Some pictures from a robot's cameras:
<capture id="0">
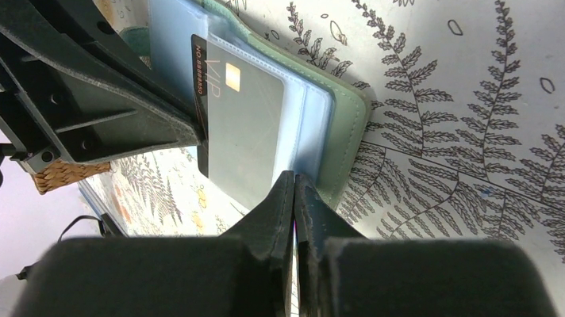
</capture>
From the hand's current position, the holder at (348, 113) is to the right.
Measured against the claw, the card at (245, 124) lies left.
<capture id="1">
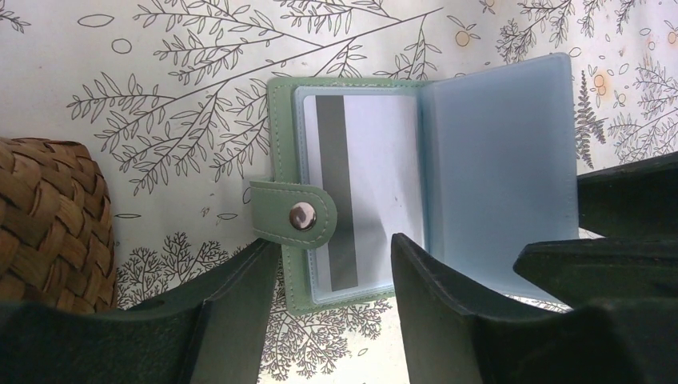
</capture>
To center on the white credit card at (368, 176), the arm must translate right.
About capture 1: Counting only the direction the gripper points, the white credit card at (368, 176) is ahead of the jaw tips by 0.024 m.
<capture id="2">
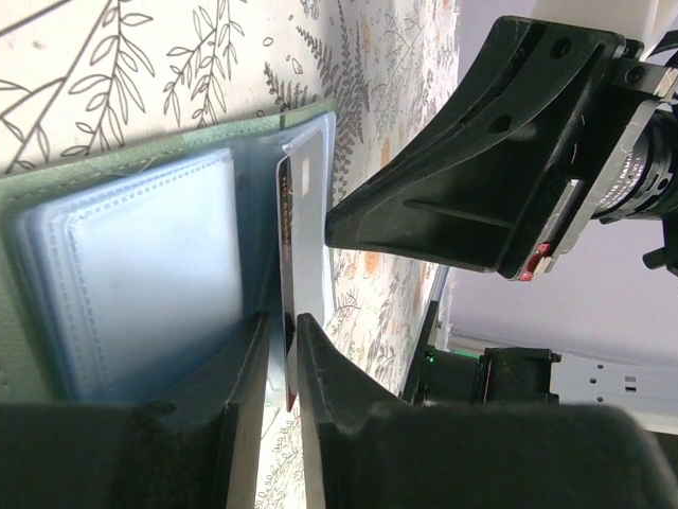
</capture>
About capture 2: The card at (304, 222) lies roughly 0.033 m from the fingertips.
